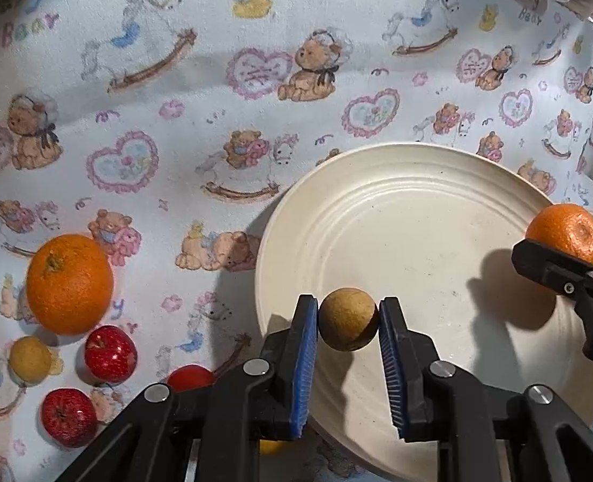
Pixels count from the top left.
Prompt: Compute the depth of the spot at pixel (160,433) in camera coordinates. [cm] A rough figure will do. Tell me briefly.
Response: Roughly 6 centimetres.

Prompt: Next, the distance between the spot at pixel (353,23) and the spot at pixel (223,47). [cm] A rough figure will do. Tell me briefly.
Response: approx 6 centimetres

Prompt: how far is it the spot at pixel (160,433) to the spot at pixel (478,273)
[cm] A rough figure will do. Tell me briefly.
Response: 17 centimetres or so.

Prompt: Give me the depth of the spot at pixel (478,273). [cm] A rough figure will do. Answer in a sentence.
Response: It's roughly 16 centimetres from the lens.

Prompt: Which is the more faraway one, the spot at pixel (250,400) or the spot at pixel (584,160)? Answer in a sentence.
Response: The spot at pixel (584,160) lies farther out.

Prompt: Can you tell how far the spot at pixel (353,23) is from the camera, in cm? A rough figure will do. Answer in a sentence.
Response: It's about 12 centimetres away.

